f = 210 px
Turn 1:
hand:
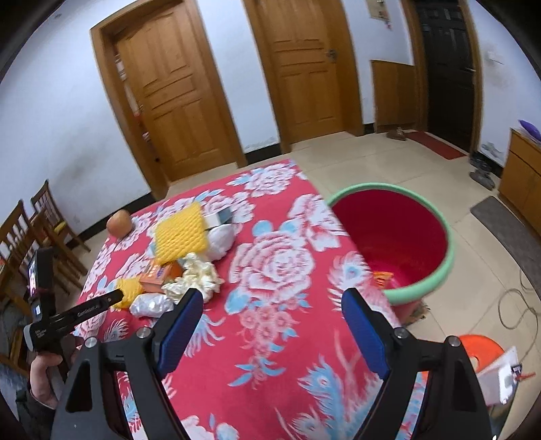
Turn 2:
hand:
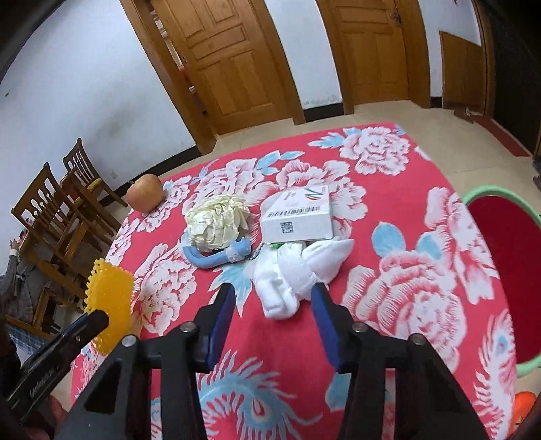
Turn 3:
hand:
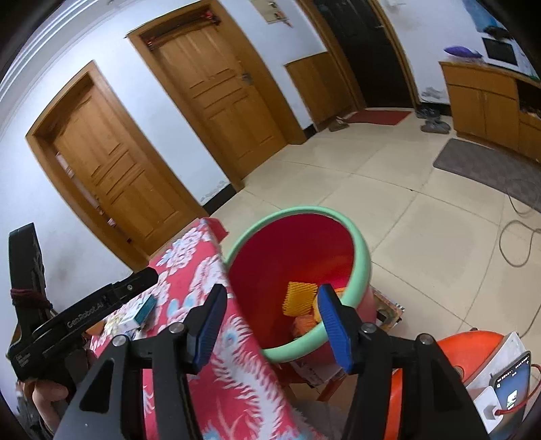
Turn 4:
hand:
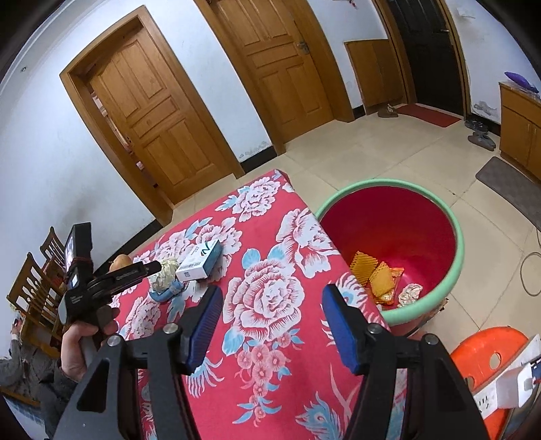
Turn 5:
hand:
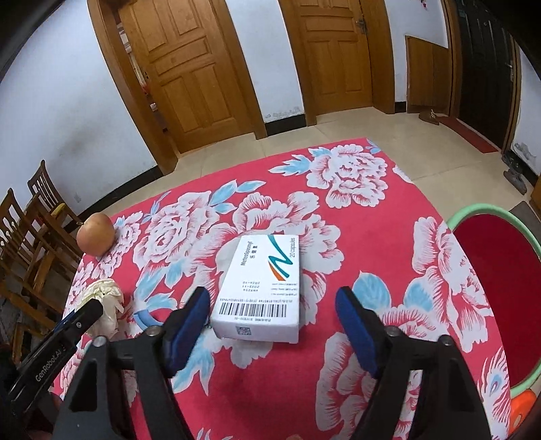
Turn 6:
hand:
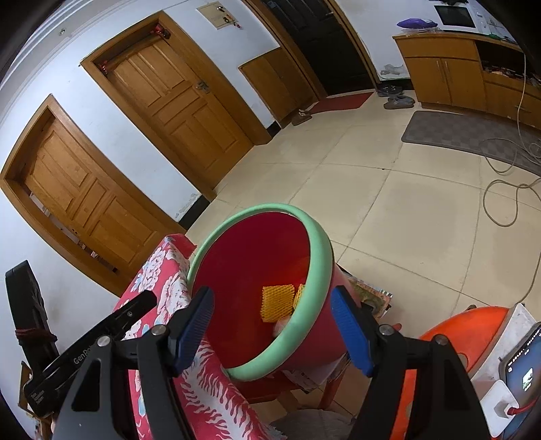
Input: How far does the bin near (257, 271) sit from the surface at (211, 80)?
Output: Approx. 2.142 m.
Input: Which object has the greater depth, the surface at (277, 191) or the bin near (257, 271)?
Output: The surface at (277, 191).
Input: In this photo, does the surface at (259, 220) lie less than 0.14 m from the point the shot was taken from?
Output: No.
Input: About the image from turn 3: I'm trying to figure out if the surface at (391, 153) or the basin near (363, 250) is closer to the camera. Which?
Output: The basin near (363, 250).
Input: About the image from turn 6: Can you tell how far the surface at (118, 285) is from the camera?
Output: Approx. 1.610 m.
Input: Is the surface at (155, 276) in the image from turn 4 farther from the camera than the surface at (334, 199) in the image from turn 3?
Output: No.
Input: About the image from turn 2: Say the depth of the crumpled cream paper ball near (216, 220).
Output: Approx. 0.185 m.
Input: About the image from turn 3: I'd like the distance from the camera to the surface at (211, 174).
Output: Approx. 1.818 m.
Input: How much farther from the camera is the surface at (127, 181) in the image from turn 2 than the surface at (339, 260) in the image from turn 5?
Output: 1.711 m.
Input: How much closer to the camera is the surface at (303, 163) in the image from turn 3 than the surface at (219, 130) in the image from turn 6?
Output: 0.266 m.
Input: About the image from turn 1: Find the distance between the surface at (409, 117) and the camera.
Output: Approx. 1.860 m.
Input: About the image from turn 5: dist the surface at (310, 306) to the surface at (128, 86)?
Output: Approx. 1.843 m.
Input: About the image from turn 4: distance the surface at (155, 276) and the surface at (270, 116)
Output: Approx. 1.812 m.
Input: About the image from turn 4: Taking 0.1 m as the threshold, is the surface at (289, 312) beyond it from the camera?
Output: Yes.
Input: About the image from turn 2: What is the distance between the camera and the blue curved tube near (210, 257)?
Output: Approx. 0.194 m.
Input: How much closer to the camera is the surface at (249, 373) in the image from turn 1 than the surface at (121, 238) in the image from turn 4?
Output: 1.635 m.
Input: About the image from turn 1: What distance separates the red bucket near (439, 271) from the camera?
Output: Approx. 0.198 m.
